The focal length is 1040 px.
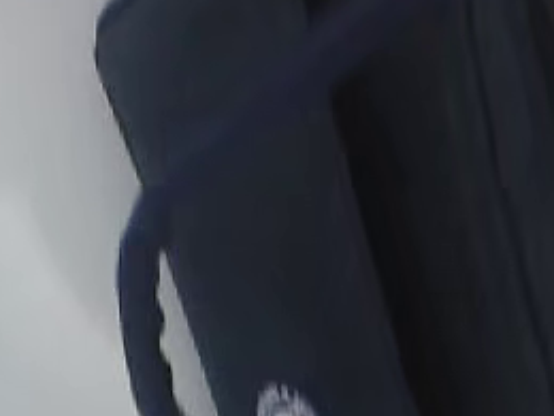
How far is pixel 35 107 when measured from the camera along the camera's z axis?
40.7cm

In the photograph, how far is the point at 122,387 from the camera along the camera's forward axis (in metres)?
0.40

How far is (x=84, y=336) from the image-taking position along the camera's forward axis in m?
0.40

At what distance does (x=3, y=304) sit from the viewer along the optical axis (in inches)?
15.59

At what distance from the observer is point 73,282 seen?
404mm

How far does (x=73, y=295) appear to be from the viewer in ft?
1.32

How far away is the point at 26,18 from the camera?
0.41 metres
